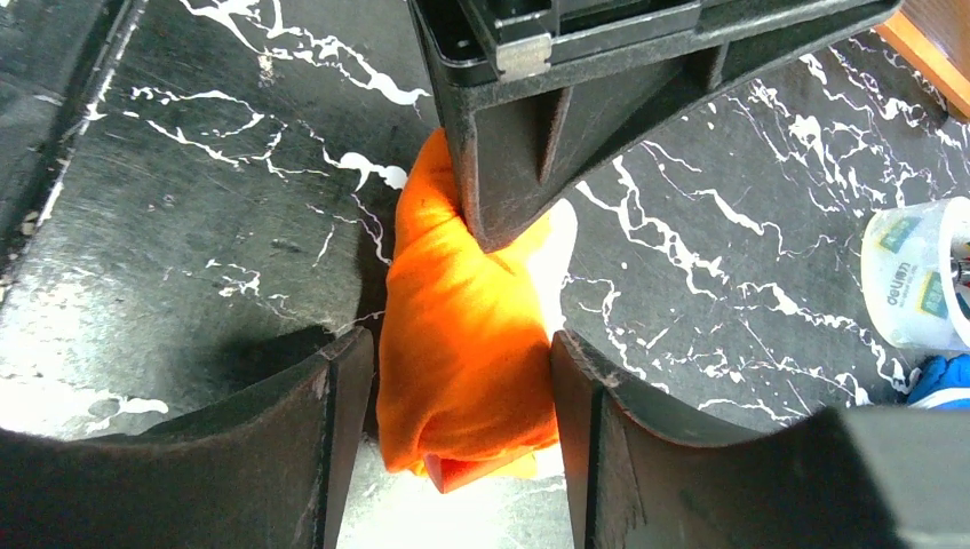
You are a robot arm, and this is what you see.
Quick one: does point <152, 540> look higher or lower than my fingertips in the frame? lower
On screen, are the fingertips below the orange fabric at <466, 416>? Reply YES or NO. NO
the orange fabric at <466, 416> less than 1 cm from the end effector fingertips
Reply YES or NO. NO
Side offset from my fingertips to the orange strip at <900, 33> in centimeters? right 32.5 cm
